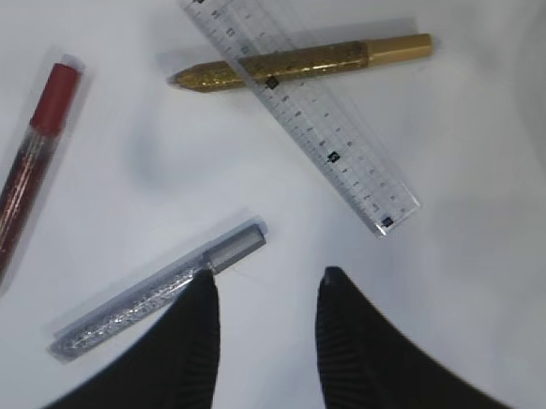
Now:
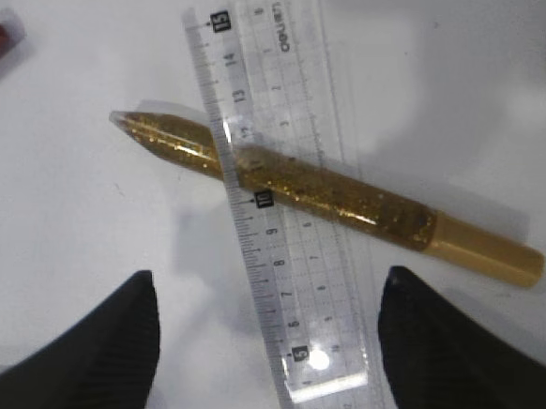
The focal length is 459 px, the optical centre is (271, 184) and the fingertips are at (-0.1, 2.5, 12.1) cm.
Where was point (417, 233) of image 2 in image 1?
[359, 56]
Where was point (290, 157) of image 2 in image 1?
[274, 52]
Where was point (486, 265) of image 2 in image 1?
[402, 54]
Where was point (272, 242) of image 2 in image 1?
[289, 104]
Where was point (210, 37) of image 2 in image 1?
[199, 7]
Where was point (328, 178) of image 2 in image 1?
[300, 52]
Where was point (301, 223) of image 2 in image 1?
[298, 85]
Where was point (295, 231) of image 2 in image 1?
[298, 91]
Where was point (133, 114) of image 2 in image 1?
[178, 74]
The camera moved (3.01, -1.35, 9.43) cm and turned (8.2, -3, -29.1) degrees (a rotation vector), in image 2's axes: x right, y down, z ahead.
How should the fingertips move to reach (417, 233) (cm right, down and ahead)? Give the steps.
Same point in image 1: (359, 56)
Lens distortion: small
Corrected for the turn = (359, 56) rotated by (-8.2, 3, 29.1) degrees = (416, 184)
Shift in y = 184 - 233 = -49 px
Pixels from centre = 184 - 184 = 0 px
Depth = (focal length * move down - pixels from centre * move ahead) / shift = (459 * (-1.35) - 0 * 9.43) / (-49) = (-619.65 - 0) / (-49) = -619.65 / (-49) = 12.6 cm
Right of the camera = (x - centre x) * depth / focal length = (417 - 271) * 12.6 / 459 = 4.0 cm
Down from the camera = (y - centre y) * depth / focal length = (233 - 184) * 12.6 / 459 = 1.3 cm
From the fingertips = (right, down, depth) - fingertips = (4.0, 1.3, 12.6) - (-0.1, 2.5, 12.1) = (4.1, -1.2, 0.5) cm
Between the fingers? maybe
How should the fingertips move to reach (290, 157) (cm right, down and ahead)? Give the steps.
Same point in image 1: (274, 52)
Lens distortion: small
Corrected for the turn = (274, 52) rotated by (-8.2, 3, 29.1) degrees = (343, 141)
Shift in x = 343 - 290 = 53 px
Pixels from centre = 343 - 271 = 72 px
Depth = (focal length * move right - pixels from centre * move ahead) / shift = (459 * 3.01 - 72 * 9.43) / 53 = (1381.59 - 678.96) / 53 = 702.63 / 53 = 13.3 cm
Right of the camera = (x - centre x) * depth / focal length = (290 - 271) * 13.3 / 459 = 0.6 cm
Down from the camera = (y - centre y) * depth / focal length = (157 - 184) * 13.3 / 459 = -0.8 cm
From the fingertips = (right, down, depth) - fingertips = (0.6, -0.8, 13.3) - (-0.1, 2.5, 12.1) = (0.7, -3.3, 1.2) cm
Between the fingers? no
